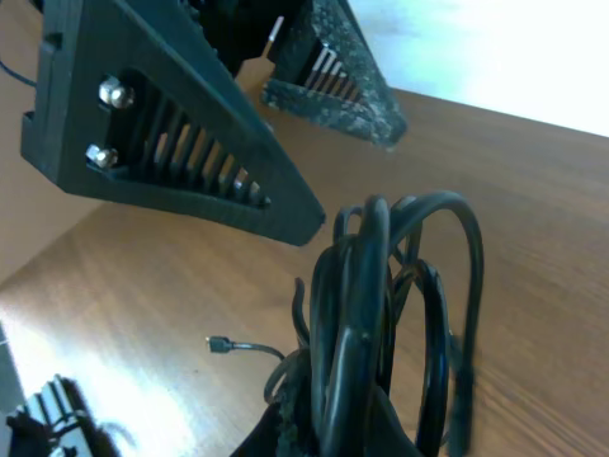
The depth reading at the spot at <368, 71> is 7.2 inches.
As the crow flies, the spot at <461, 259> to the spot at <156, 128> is 18.2 inches.
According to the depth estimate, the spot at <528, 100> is 23.9 inches from the camera.
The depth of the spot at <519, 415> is 14.8 inches.
